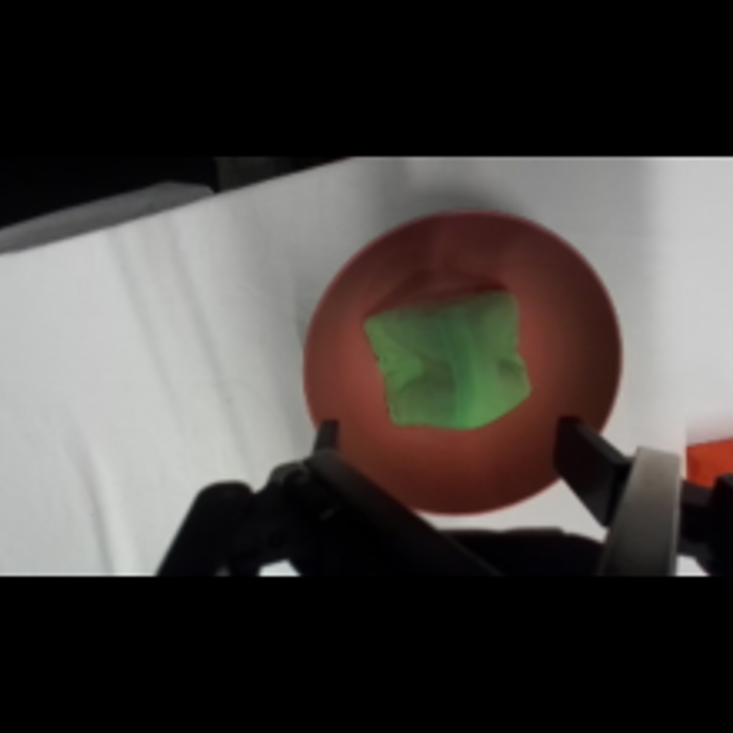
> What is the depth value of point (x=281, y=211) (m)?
0.259 meters
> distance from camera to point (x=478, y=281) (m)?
0.261 meters
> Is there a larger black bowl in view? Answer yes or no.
No
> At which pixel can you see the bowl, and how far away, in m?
(x=334, y=384), 0.251 meters
